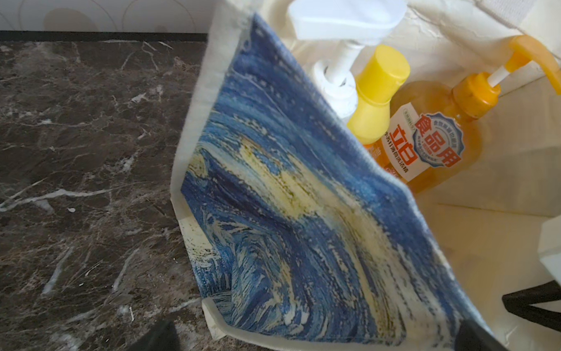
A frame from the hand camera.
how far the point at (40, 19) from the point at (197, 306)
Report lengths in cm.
40.5cm.
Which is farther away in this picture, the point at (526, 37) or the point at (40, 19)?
The point at (40, 19).
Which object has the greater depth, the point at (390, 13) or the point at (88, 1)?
The point at (88, 1).
